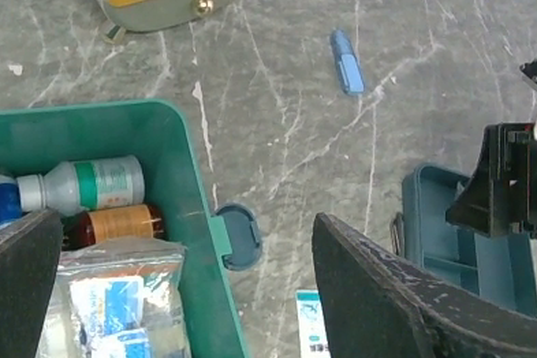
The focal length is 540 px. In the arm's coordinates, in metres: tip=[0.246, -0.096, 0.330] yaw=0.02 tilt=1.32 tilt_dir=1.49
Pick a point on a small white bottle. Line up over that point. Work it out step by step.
Small white bottle: pixel (81, 186)
Where the gripper would land: (83, 328)
Offset right in the picture ≈ -0.010 m
Offset up in the picture ≈ 0.112 m
Picture right, in the arm's axes = (cos(yaw), sin(yaw)) = (cos(0.02), sin(0.02)) = (1.000, 0.020)
Picture up, in the arm's axes = (-sin(yaw), cos(yaw)) = (-0.020, 1.000)
Move = offset right · picture right + offset up · picture up = -0.010 · (1.000, 0.020) + 0.112 · (-0.020, 1.000) = (-0.012, 0.112) m
Goal = tip + move = (0.246, -0.096) + (-0.012, 0.112) = (0.234, 0.016) m
Length of the move = √((-0.012)² + 0.112²) = 0.113 m
Lined up to begin with (within 0.02 m)? 0.113 ≥ 0.02, so no
